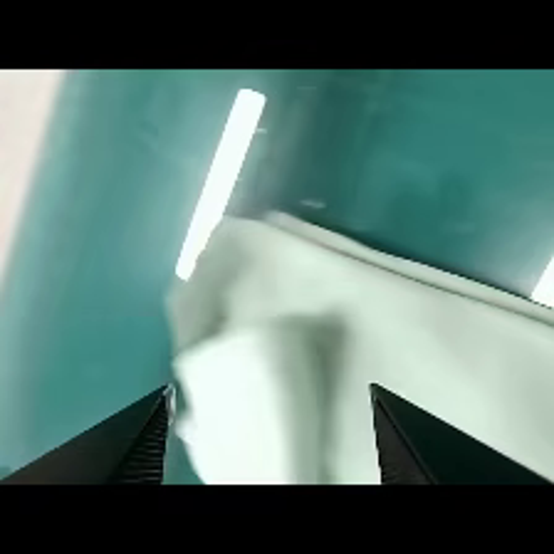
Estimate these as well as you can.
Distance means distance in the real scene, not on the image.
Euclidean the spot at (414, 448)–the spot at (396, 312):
0.150 meters
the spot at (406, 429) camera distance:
0.131 meters
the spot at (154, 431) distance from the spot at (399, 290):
0.161 meters
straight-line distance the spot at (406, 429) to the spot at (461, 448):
0.015 meters
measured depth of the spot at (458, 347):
0.250 meters
